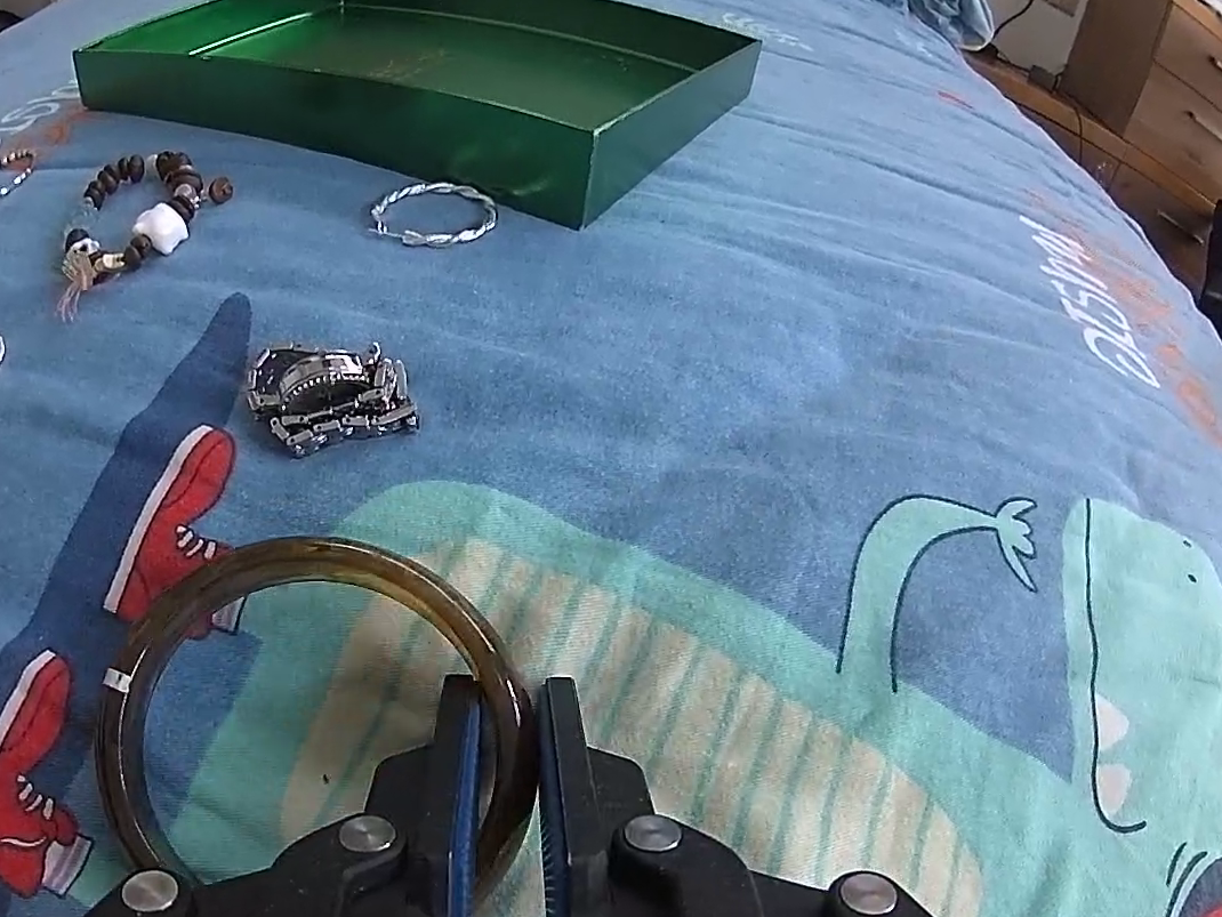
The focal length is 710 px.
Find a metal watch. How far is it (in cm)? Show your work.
Location: (332, 396)
Opposite edges: (320, 350), (340, 441)
Apparent size = √((340 − 320)² + (441 − 350)²) = 93 px
True size ≈ 2.0 cm
Depth = focal length × true size / apparent size = 710 × 2.0 / 93 = 15.3 cm
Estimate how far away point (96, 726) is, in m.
0.10
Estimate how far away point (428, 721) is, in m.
0.12
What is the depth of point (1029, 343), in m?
0.20
